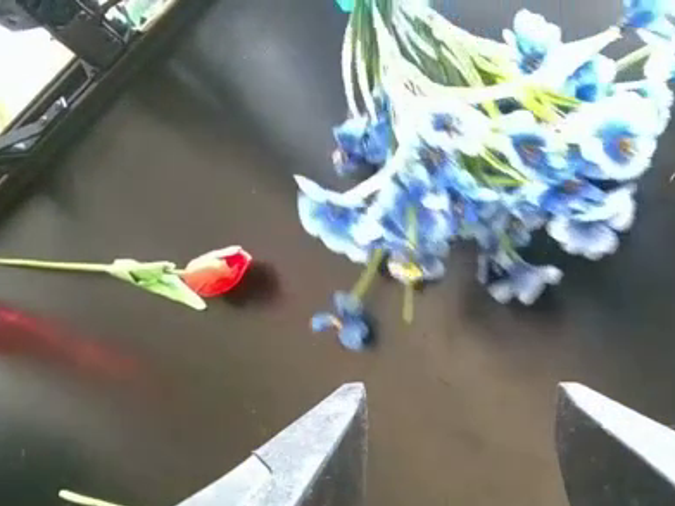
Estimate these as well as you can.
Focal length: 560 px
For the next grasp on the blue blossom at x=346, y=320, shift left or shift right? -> left
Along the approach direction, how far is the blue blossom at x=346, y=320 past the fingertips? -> 21.9 cm
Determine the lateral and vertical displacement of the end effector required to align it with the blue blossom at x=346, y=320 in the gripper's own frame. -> left: 5.6 cm, down: 6.9 cm
